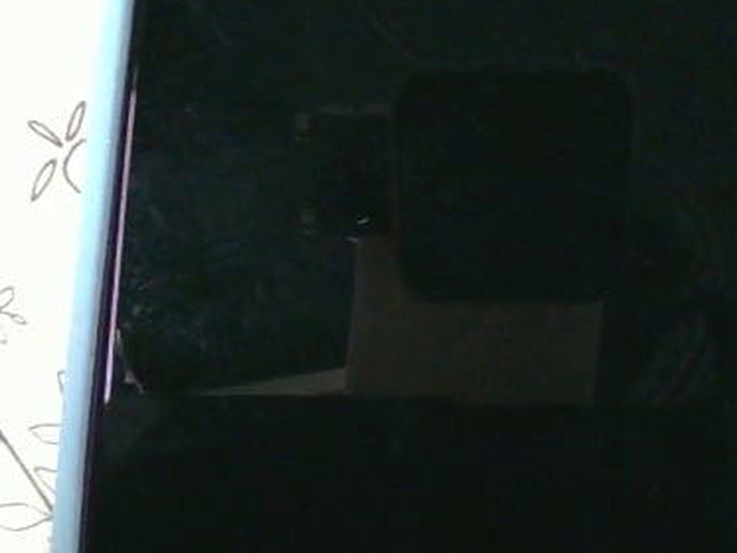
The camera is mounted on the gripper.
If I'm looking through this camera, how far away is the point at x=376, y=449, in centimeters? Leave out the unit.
9

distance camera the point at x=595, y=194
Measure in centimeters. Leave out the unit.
8

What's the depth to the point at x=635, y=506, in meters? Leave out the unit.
0.08

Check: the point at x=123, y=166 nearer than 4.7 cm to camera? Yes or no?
no

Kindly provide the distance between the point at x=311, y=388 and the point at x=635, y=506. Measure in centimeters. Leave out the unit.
4

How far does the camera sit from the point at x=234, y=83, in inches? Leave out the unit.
3

